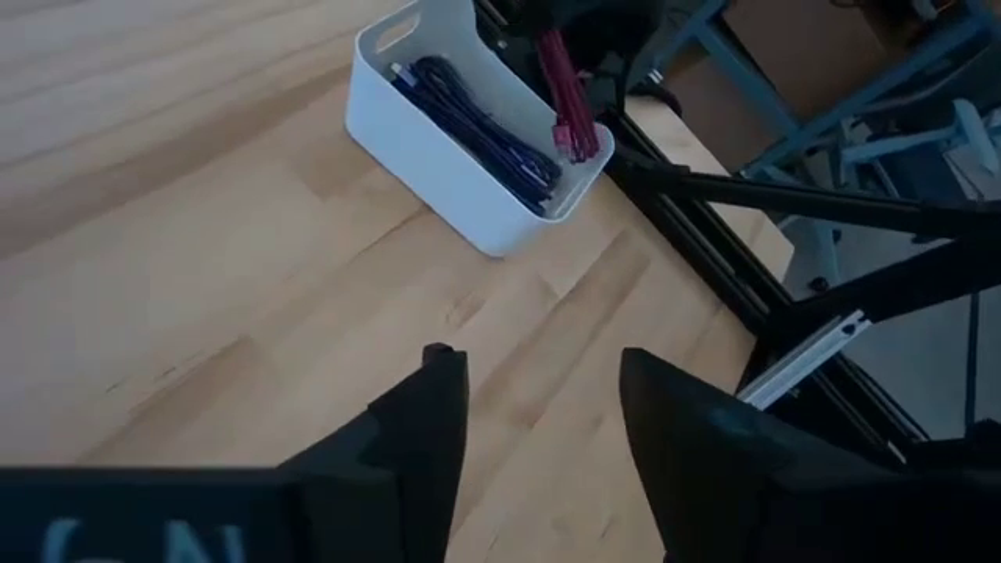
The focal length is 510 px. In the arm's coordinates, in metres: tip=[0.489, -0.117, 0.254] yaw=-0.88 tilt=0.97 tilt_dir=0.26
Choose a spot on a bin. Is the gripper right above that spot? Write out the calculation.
Bin: pixel (452, 188)
Where the gripper would land: (306, 494)
Gap right in the image ≈ 0.058 m
Gap up in the image ≈ 0.213 m
Image right, in the arm's axes = (cos(yaw), sin(yaw)) = (cos(-0.88), sin(-0.88)) = (0.637, -0.771)
Image up, in the arm's axes = (-sin(yaw), cos(yaw)) = (0.771, 0.637)
Move = gap right × image right + gap up × image up = 0.058 × (0.637, -0.771) + 0.213 × (0.771, 0.637) = (0.201, 0.091) m
Target = tip + move = (0.489, -0.117) + (0.201, 0.091) = (0.690, -0.026) m
Distance to move = √(0.201² + 0.091²) = 0.221 m
Lined up (within 0.02 m)? 0.221 ≥ 0.02, so no
